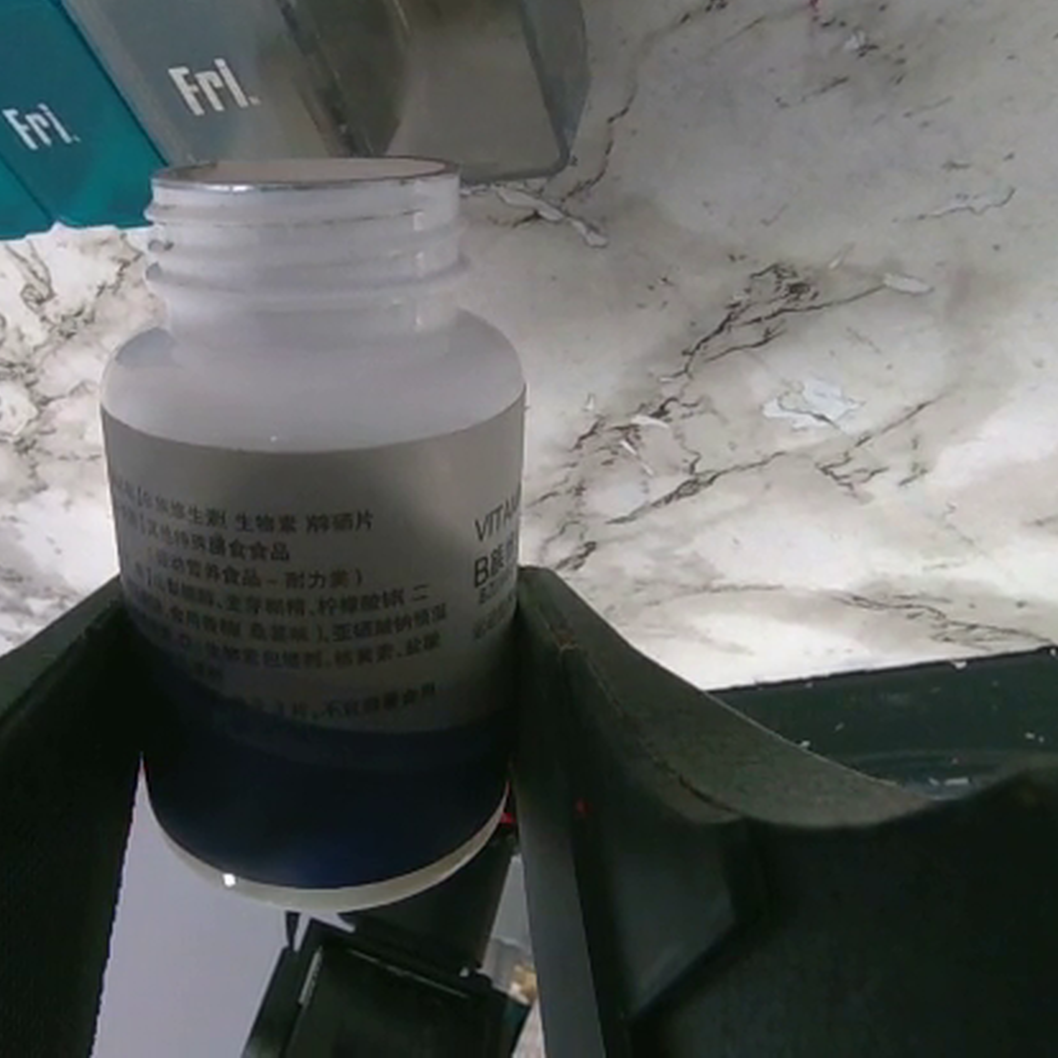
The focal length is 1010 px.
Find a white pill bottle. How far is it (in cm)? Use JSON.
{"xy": [313, 430], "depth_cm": 9.9}
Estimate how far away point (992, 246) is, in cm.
13.4
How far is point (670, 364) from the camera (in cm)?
17.4
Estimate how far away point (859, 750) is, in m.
0.272
